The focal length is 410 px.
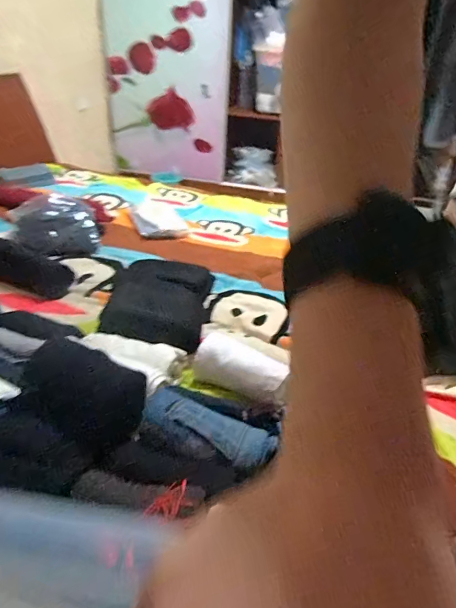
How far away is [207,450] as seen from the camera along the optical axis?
689mm

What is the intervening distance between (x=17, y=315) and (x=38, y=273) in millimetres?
273

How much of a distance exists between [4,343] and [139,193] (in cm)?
110.6

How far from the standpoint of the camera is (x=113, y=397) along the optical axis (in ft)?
2.387

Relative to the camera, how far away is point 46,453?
665mm

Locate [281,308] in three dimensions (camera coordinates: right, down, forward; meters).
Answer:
(0.153, 0.014, 1.183)

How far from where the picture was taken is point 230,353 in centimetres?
93.1

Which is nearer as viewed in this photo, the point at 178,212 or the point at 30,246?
the point at 30,246

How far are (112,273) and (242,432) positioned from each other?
2.502 feet

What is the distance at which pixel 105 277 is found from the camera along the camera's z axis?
127.1cm

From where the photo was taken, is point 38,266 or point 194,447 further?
point 38,266

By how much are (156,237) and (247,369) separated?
81.3 centimetres

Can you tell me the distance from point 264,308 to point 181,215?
0.723 m

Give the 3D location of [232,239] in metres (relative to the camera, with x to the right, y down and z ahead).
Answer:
(0.020, -0.252, 1.610)

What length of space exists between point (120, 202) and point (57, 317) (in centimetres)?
86.3

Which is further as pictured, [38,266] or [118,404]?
[38,266]

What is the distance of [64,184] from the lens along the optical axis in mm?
1902

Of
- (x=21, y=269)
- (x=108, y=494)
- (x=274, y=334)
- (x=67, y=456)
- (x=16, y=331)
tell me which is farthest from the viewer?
(x=21, y=269)

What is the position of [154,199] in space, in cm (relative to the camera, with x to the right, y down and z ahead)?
(-32.9, -46.8, 183.8)

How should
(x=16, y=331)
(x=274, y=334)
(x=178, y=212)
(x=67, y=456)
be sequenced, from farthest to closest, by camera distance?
1. (x=178, y=212)
2. (x=274, y=334)
3. (x=16, y=331)
4. (x=67, y=456)

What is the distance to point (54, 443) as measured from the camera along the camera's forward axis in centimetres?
67.4

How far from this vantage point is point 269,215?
1.811 m

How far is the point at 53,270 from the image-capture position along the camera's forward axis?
4.250ft
